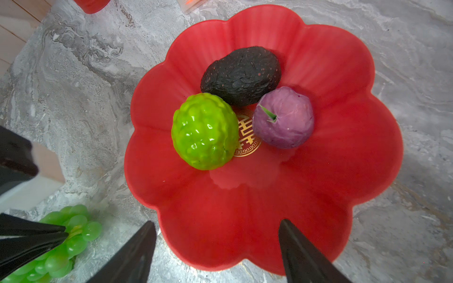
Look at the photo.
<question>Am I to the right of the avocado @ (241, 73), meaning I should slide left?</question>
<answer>no</answer>
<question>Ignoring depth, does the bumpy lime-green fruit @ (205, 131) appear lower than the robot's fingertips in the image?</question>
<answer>no</answer>
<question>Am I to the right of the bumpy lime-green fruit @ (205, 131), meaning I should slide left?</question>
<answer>yes</answer>
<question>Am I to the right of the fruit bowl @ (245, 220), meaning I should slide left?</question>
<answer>no</answer>
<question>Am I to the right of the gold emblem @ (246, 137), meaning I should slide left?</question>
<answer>no</answer>
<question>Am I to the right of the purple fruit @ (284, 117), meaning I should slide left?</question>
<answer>no</answer>
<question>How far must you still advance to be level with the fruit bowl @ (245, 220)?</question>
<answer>0.042 m</answer>
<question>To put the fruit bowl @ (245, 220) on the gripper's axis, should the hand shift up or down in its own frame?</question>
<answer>down</answer>
